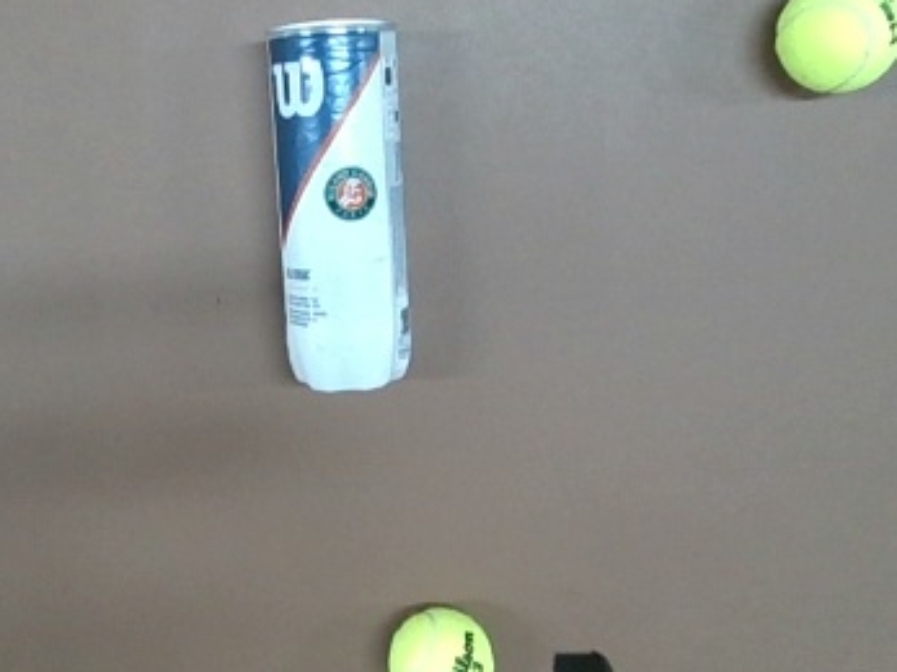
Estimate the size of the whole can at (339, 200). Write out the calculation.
Physical size: about 20.8 cm
Edges: (330, 19), (350, 388)
Size in the image = sqrt((350 - 330)^2 + (388 - 19)^2) = 370 px
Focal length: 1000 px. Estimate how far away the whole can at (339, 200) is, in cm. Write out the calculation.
Depth = focal length * physical size / size in the image = 1000 * 20.8 / 370 = 56.2 cm
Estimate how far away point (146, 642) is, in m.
0.69
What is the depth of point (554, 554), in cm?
67.0
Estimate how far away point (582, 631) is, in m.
0.68
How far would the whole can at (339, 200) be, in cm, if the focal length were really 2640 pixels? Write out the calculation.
Depth = focal length * physical size / size in the image = 2640 * 20.8 / 370 = 148.4 cm
